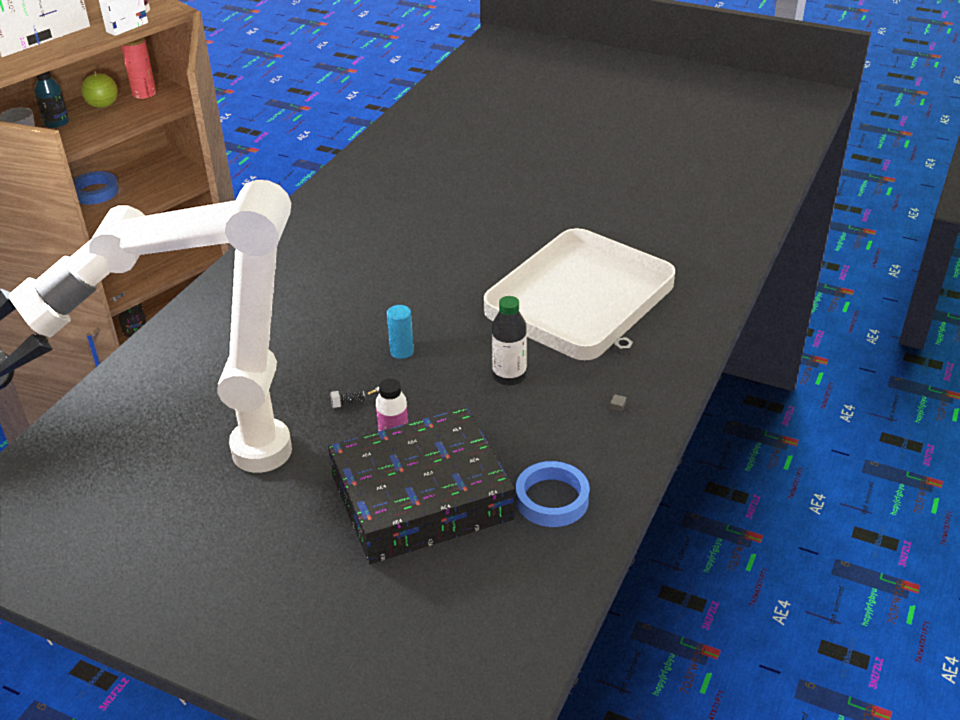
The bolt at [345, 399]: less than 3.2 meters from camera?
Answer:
Yes
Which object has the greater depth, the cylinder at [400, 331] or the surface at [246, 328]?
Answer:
cylinder at [400, 331]
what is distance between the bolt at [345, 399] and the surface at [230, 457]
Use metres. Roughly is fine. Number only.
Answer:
0.2
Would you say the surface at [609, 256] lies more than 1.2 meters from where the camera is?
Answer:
Yes
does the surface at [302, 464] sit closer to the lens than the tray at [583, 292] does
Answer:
Yes
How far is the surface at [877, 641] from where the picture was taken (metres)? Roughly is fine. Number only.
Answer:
2.4
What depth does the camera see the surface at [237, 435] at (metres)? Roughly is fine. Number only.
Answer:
1.6
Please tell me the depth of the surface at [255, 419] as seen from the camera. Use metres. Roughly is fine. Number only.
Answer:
1.5
